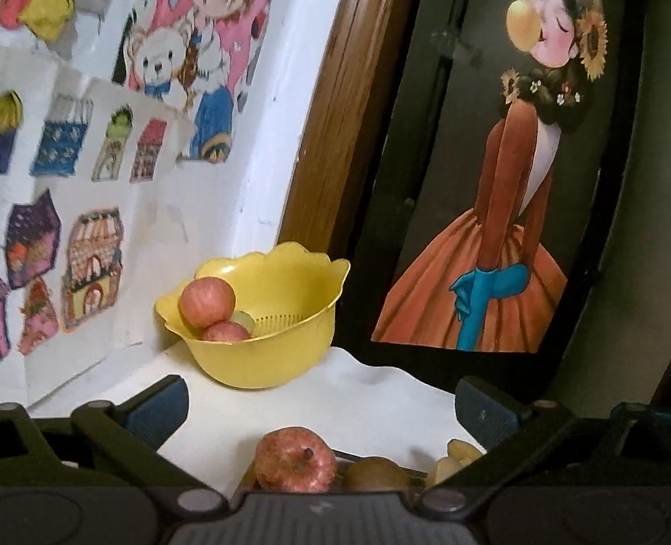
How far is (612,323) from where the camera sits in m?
1.216

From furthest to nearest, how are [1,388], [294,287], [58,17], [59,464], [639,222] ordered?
[639,222] → [294,287] → [1,388] → [58,17] → [59,464]

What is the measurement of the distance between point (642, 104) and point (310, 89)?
1.474 metres

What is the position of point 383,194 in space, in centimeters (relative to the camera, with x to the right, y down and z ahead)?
(9.5, -15.4, 81.2)

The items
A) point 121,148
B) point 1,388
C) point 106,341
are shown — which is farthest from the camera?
point 106,341

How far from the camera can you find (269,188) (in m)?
0.607

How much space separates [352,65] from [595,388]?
128.6 cm

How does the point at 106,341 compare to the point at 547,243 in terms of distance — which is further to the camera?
the point at 547,243

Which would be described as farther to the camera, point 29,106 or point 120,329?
point 120,329

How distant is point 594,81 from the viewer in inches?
36.18

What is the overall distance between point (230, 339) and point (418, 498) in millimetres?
397

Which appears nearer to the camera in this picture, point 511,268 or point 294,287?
point 294,287

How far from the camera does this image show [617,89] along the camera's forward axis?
0.962 meters

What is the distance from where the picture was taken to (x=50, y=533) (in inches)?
1.61

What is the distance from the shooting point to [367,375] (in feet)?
1.850

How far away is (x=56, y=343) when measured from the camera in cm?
28.6

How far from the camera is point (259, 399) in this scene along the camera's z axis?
0.445 m

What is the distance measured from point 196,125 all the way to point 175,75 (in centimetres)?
7.8

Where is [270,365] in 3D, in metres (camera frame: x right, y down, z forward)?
(-0.065, 0.093, 0.406)

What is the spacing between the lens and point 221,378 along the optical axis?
0.430 m

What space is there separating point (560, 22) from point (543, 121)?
29.2cm

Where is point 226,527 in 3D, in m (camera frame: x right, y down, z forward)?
(-0.016, 0.037, 0.051)

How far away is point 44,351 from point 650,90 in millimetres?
1873
